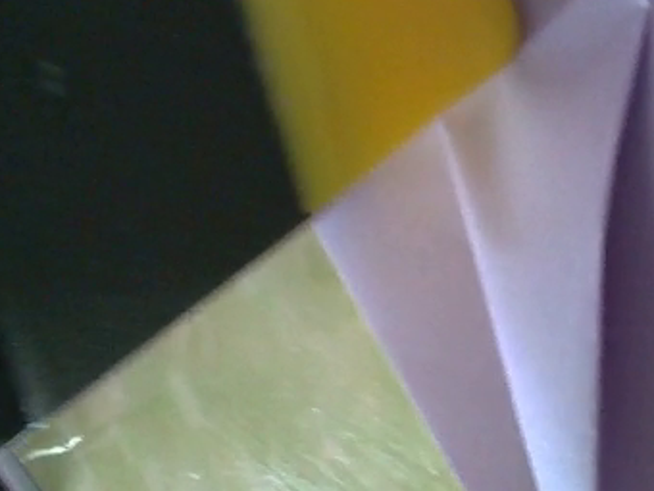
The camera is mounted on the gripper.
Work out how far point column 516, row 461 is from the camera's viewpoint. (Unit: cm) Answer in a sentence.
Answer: The camera is separated from point column 516, row 461 by 10.6cm.
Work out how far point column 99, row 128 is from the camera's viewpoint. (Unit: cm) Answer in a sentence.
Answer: The camera is separated from point column 99, row 128 by 6.8cm.
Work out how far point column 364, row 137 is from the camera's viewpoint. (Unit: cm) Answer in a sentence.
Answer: The camera is separated from point column 364, row 137 by 7.4cm.
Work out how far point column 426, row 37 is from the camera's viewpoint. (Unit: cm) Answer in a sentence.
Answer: The camera is separated from point column 426, row 37 by 8.0cm.
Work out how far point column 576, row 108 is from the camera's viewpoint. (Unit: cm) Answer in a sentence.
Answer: The camera is separated from point column 576, row 108 by 8.9cm.
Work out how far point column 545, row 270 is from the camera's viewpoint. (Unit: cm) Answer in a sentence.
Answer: The camera is separated from point column 545, row 270 by 9.6cm.
